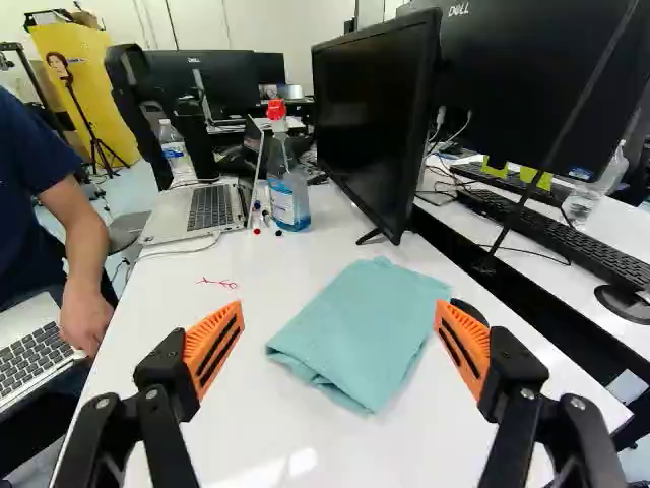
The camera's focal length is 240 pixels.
1. Which one is more distant from the lens: the spot at pixel <225, 78> or the towel located at <366, 325>? Tell me briefly.
The spot at pixel <225, 78>, it's more distant.
2. Can you tell me whether the spot at pixel <463, 361> or the spot at pixel <276, 227> is closer to the camera? Tell me briefly.
the spot at pixel <463, 361>
3. How far off is the spot at pixel <316, 372> from whoever took this picture (m)? Tell me briefly.
About 0.290m.
4. distance from the spot at pixel <514, 150> to the towel located at <366, 325> (m)? Tell me briefly.
Around 0.525m, point to point.
